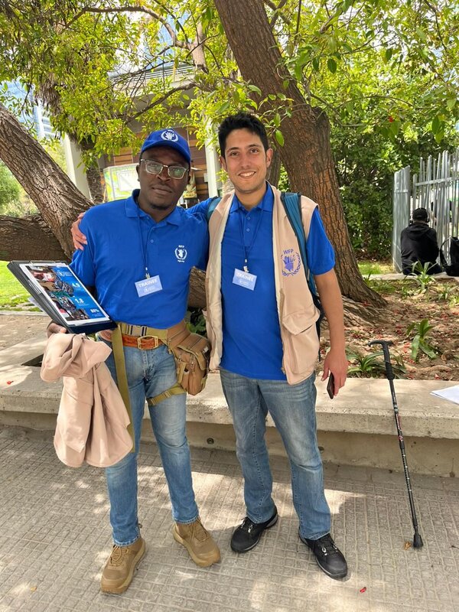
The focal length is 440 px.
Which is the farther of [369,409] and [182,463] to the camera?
[369,409]

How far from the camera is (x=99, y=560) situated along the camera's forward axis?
2523 millimetres

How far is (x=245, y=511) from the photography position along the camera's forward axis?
2.84m

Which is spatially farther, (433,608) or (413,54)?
(413,54)

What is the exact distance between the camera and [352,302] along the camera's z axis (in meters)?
5.38

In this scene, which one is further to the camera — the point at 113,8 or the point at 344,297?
the point at 113,8

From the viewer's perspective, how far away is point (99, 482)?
10.6 feet

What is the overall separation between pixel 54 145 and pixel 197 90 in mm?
2995

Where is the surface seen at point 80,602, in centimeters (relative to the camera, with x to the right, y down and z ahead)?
(-76, 152, 226)

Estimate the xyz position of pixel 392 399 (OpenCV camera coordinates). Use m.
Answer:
(1.01, 0.58, 2.72)

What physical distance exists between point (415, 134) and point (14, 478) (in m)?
11.3

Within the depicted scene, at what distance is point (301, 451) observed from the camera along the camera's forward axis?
2.33 m

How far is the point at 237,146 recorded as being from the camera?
217 centimetres

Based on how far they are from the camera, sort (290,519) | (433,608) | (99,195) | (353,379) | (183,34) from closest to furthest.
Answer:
(433,608) < (290,519) < (353,379) < (183,34) < (99,195)

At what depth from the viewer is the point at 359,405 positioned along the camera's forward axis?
3.04 m

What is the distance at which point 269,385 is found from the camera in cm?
228

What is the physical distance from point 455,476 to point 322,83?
7.06 m

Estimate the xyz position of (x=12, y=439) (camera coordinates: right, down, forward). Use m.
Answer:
(-1.94, 1.19, 3.94)

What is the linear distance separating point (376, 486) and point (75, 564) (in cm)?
197

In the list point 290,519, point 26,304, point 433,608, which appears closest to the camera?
point 433,608

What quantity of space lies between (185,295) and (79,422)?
828 mm

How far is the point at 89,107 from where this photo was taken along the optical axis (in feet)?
20.9

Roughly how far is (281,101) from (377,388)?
11.2ft
